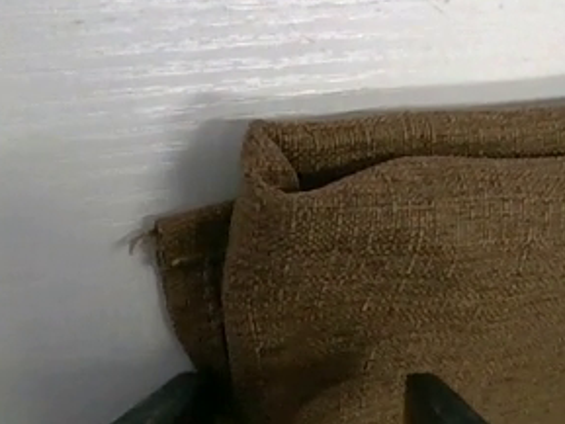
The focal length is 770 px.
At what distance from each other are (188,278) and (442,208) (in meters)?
0.050

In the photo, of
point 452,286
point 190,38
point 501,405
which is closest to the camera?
point 190,38

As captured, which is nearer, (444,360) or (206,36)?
(206,36)

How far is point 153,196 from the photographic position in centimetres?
13.7

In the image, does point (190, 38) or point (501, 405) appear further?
point (501, 405)

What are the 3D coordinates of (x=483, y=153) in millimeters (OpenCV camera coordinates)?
(42, -12, 157)

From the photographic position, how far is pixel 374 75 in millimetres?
150

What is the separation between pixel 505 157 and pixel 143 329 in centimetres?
8.0

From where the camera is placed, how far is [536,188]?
156mm

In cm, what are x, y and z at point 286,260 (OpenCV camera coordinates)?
(0.1, 0.9, 13.5)

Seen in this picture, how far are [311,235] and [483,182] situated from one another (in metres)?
0.039

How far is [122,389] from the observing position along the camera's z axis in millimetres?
144

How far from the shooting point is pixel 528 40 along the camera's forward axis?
16.4 centimetres

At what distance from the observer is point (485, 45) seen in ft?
0.522

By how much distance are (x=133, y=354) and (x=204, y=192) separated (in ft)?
0.109

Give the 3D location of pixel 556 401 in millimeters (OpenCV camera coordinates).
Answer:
(68, 47, 182)

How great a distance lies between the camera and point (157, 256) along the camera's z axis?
0.140 metres

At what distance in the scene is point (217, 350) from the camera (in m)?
0.143

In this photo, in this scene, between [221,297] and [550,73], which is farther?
[550,73]

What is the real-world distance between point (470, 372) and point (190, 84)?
3.41 inches

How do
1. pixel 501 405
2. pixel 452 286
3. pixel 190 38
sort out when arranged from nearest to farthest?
pixel 190 38
pixel 452 286
pixel 501 405

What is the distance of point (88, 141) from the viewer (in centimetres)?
13.0
